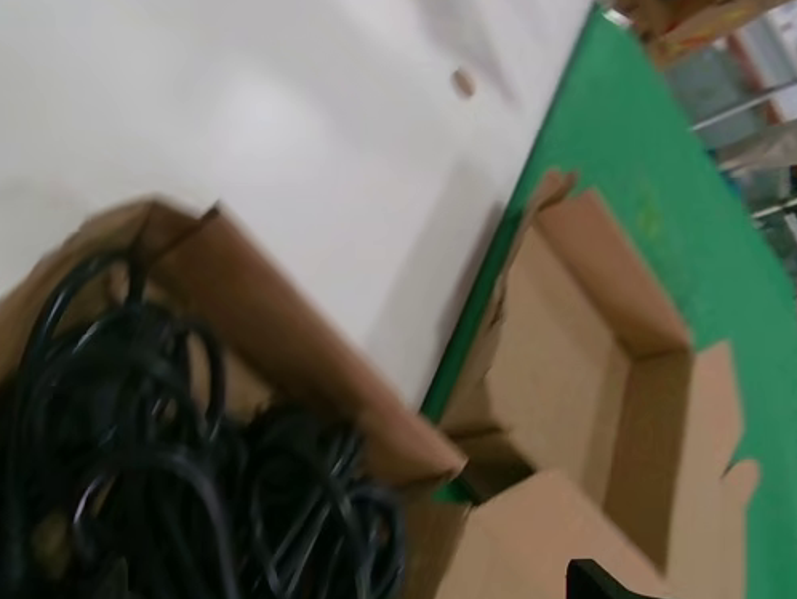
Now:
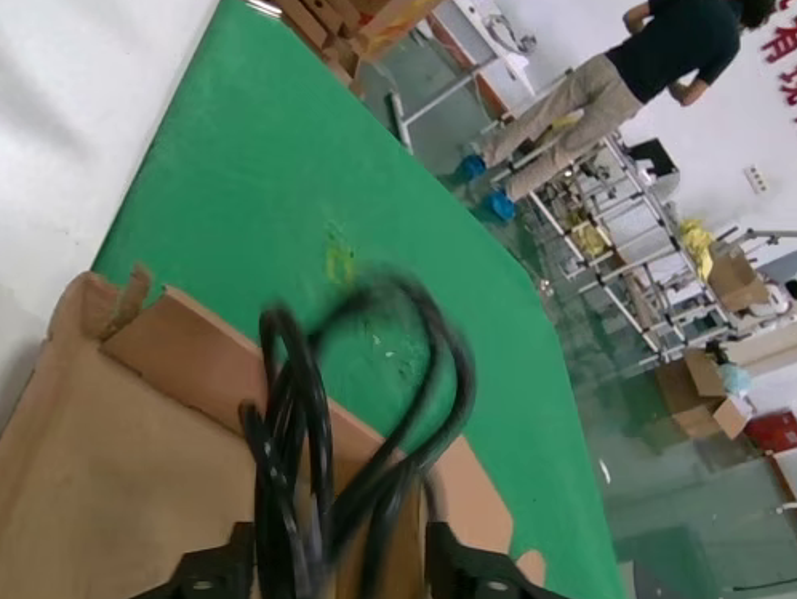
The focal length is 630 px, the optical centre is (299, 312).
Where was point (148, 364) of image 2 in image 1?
[554, 231]
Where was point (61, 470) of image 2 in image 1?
[513, 267]
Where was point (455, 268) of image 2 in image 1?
[728, 253]
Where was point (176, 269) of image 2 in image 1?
hidden
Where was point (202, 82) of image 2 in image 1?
[579, 72]
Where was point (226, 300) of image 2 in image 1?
hidden
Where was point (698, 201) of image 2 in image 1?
out of view
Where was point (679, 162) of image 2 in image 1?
out of view
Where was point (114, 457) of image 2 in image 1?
[532, 273]
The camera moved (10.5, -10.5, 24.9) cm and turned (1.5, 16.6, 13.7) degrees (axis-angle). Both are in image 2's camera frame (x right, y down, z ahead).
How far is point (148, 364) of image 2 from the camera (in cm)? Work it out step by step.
In image 1: (554, 231)
Lens distortion: small
Corrected for the turn = (554, 231) rotated by (-1.5, -16.6, -13.7) degrees = (338, 219)
Shift in x = 338 - 148 = 190 px
Pixels from centre = 338 - 299 = 39 px
Depth = (focal length * move right - pixels from centre * move ahead) / shift = (630 * 10.5 - 39 * 24.9) / 190 = (6615 - 971.1) / 190 = 5643.9 / 190 = 29.7 cm
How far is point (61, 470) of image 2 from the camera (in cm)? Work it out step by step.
In image 1: (513, 267)
Lens distortion: small
Corrected for the turn = (513, 267) rotated by (-1.5, -16.6, -13.7) degrees = (310, 260)
Shift in x = 310 - 61 = 249 px
Pixels from centre = 310 - 299 = 11 px
Depth = (focal length * move right - pixels from centre * move ahead) / shift = (630 * 10.5 - 11 * 24.9) / 249 = (6615 - 273.9) / 249 = 6341.1 / 249 = 25.5 cm
